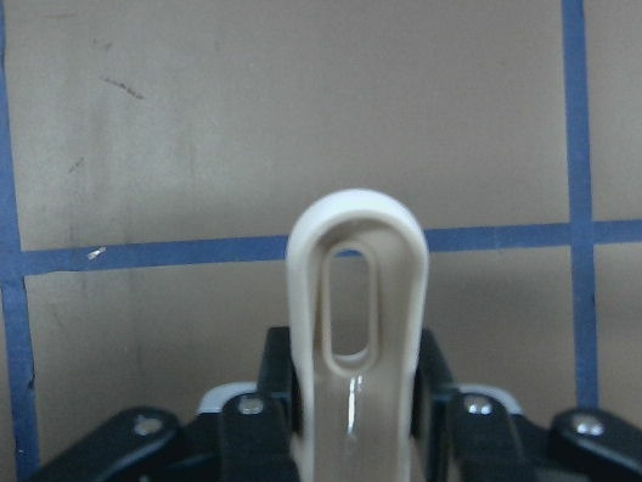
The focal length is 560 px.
Length of the straight line joining the point at x=536, y=359 and the point at x=621, y=113 (metres)? Answer: 0.110m
For this image, is the camera closer to the point at x=122, y=329 or not, when compared with the point at x=608, y=435? Answer: no
Give the depth of the point at x=196, y=335 relative to the camera. (in metres) Answer: 0.230m
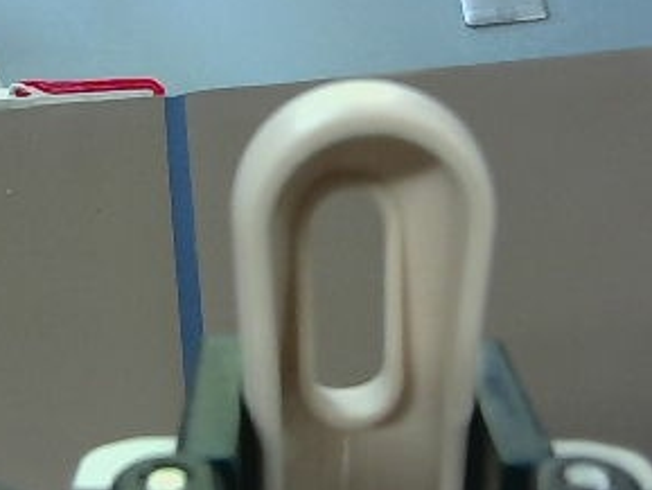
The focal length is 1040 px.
Length of the straight line joining the point at x=312, y=466 and the point at x=294, y=186 (metres)? Answer: 0.043m
For this image, is the camera closer to the point at x=80, y=326 or not, when compared with the point at x=312, y=466? Answer: no
Give the depth of the point at x=294, y=186 relative to the camera. (in metres) Answer: 0.127m
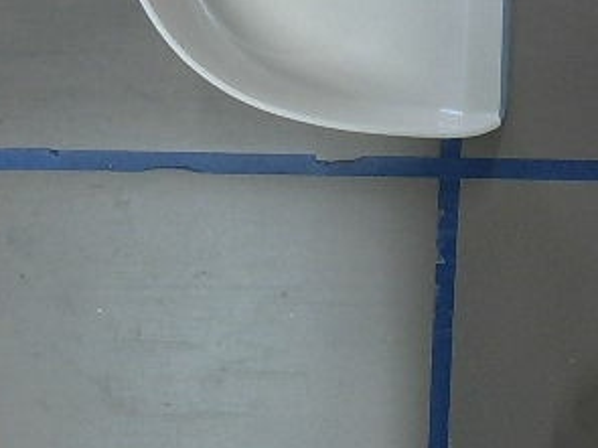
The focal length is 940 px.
Length of the straight line joining the point at x=367, y=390 and the point at x=422, y=88 (metres)? Answer: 0.149m
Give the depth of the point at x=309, y=274 relative to the camera. (in metres) Answer: 0.456m
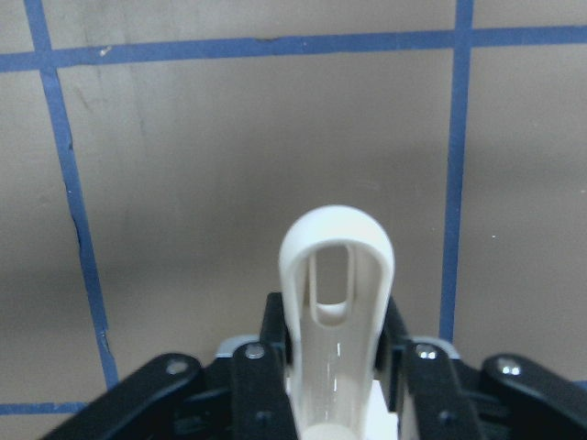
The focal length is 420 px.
Length of the straight line joining the point at x=313, y=377 and the point at x=543, y=372 (metres)? Answer: 0.081m
Give the depth of the point at x=313, y=377 relative to the camera. (in metres) Answer: 0.157m
